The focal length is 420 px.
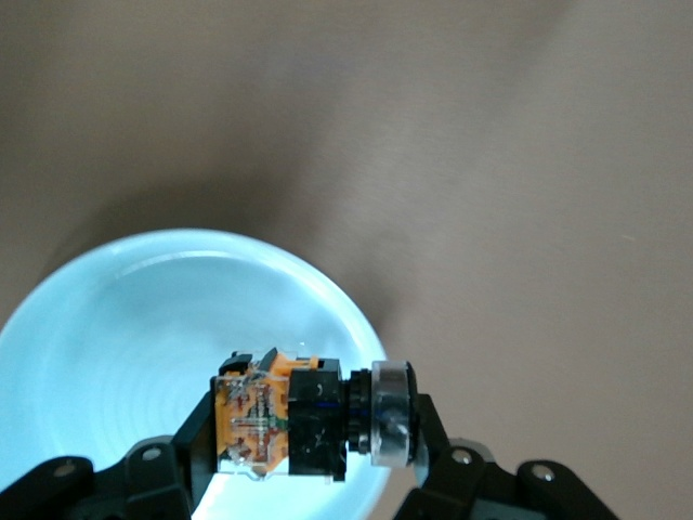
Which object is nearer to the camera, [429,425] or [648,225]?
[429,425]

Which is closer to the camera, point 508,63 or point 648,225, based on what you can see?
point 508,63

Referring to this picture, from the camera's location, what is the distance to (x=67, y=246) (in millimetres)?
191

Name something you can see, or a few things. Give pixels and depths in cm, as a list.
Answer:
- orange switch (284, 413): 13.3 cm

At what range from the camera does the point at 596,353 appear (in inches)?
9.13

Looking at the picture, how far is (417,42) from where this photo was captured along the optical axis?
193 mm

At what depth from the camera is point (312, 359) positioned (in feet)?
0.498

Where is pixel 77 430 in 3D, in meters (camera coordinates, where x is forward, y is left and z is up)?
(0.203, 0.133, -0.083)

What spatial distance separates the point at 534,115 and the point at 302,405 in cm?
17.4

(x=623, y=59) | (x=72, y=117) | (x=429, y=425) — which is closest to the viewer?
(x=429, y=425)

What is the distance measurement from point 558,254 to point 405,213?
85 millimetres

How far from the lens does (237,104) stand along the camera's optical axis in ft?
0.619

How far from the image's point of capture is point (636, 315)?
0.757 ft

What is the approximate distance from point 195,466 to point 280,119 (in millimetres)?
144

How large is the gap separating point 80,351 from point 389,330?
0.489 ft

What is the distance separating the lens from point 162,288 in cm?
19.5

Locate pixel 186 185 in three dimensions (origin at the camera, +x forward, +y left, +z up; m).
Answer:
(0.192, 0.075, 0.035)

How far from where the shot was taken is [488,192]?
0.209 metres
